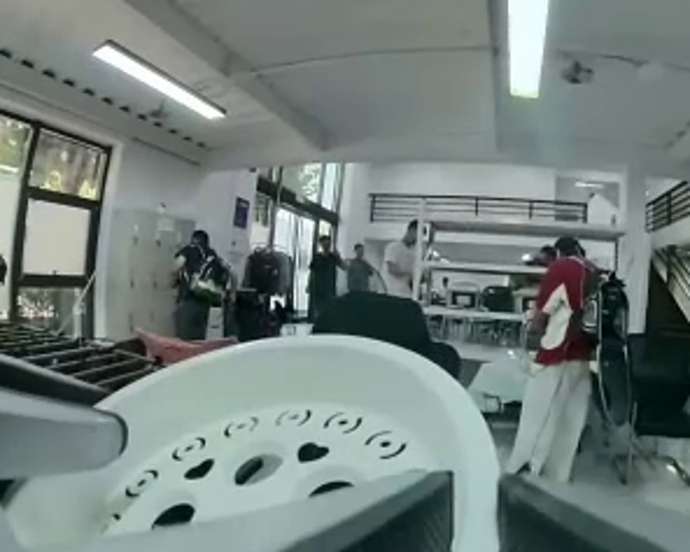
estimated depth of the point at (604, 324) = 152 centimetres
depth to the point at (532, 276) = 285 centimetres
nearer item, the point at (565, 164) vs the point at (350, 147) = The point at (565, 164)
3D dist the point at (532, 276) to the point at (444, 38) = 208 centimetres
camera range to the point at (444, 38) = 205 centimetres
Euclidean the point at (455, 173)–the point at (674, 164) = 302 centimetres
